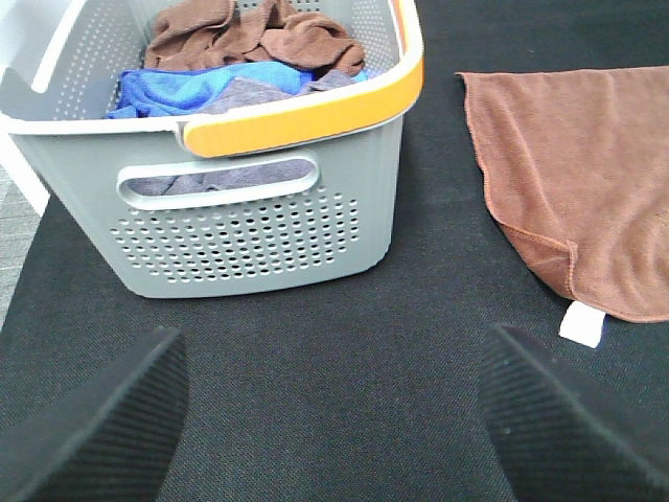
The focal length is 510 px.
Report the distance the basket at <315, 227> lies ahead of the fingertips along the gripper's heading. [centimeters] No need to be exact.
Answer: 25 centimeters
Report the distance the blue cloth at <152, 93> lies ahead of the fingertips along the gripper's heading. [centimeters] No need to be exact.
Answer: 40 centimeters
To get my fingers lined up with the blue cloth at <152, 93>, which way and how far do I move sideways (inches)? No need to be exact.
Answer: 6 inches left
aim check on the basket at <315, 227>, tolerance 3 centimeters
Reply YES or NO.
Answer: NO
